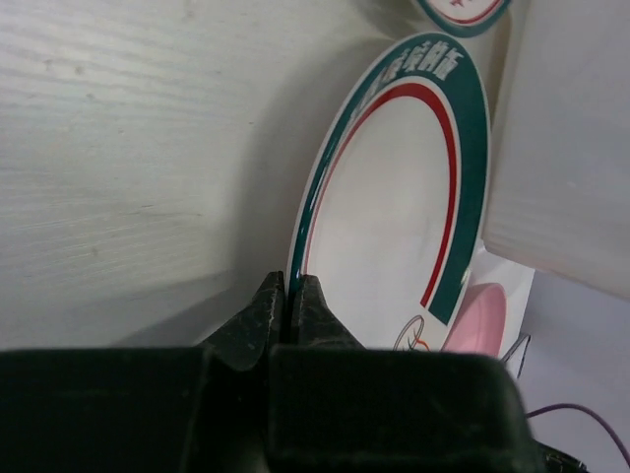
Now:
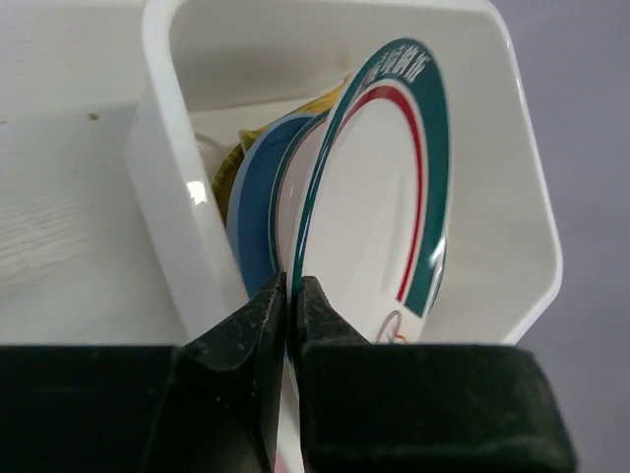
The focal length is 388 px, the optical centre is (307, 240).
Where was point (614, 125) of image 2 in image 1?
out of view
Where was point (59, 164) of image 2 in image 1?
out of view
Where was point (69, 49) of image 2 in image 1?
out of view
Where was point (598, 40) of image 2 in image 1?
out of view
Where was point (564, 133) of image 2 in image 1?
out of view
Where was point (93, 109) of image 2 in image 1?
out of view
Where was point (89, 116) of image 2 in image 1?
out of view
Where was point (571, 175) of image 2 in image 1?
out of view
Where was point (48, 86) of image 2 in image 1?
out of view
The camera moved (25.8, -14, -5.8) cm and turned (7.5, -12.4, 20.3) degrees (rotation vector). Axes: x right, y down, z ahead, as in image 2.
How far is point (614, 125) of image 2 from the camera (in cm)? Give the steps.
Match in image 1: out of view, so can't triangulate
Depth by eye: about 41.9 cm
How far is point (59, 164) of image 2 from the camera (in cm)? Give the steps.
Match in image 1: out of view, so can't triangulate
Depth by eye: about 26.8 cm
